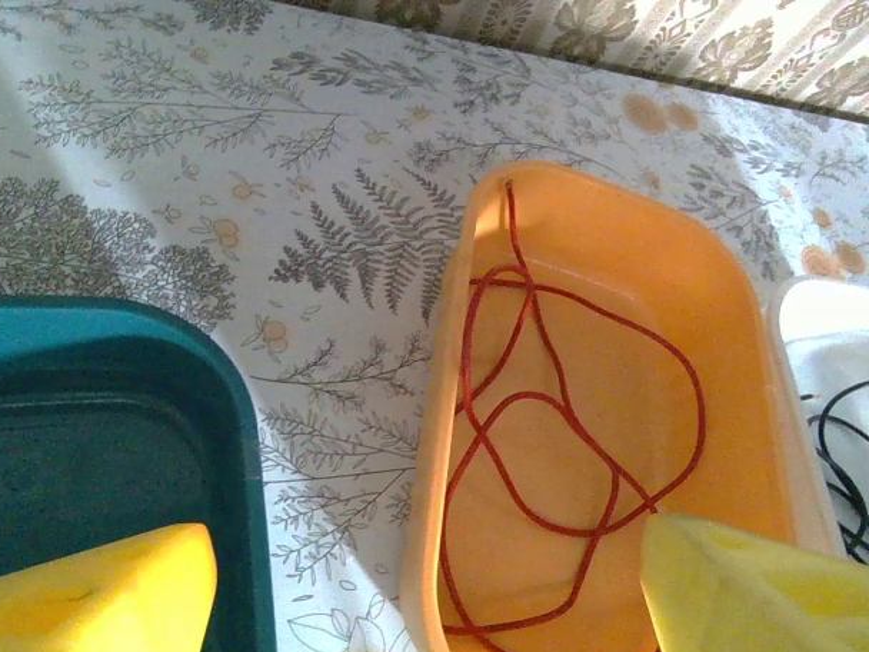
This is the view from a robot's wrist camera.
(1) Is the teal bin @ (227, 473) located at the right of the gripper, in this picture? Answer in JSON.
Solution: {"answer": false}
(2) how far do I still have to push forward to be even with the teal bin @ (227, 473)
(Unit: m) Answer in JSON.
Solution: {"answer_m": 0.089}
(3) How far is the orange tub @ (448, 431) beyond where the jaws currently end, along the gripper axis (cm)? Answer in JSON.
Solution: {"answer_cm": 9.7}
